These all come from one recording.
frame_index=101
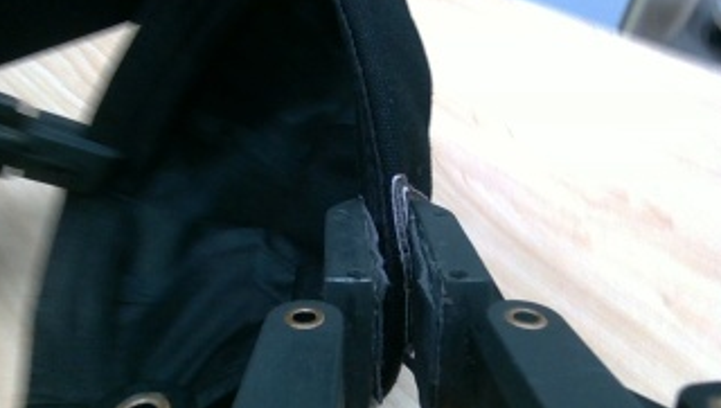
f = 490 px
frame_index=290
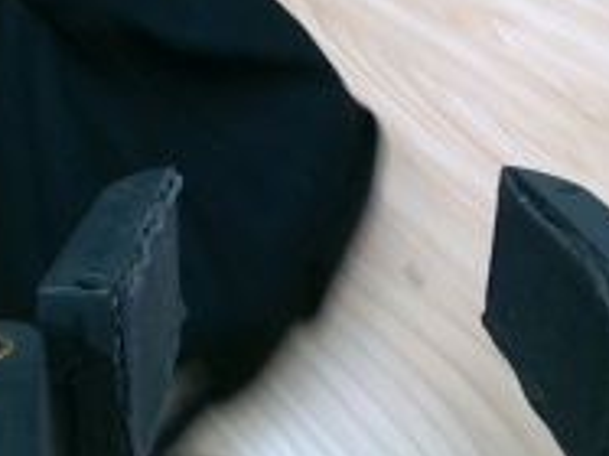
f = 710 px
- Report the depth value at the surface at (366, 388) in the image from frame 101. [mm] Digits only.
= 76
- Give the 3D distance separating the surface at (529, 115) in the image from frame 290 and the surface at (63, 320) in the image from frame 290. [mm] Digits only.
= 285
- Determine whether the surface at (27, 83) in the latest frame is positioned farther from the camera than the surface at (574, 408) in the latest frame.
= Yes.
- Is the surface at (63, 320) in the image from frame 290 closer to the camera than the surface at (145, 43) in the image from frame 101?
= Yes.
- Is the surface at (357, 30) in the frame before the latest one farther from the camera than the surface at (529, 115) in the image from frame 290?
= No.
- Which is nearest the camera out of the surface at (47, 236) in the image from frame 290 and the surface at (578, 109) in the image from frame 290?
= surface at (47, 236) in the image from frame 290
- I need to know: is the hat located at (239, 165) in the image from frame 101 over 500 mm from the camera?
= No.
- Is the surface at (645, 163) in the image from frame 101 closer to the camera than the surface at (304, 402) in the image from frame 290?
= No.
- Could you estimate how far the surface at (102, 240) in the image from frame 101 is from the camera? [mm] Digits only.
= 207
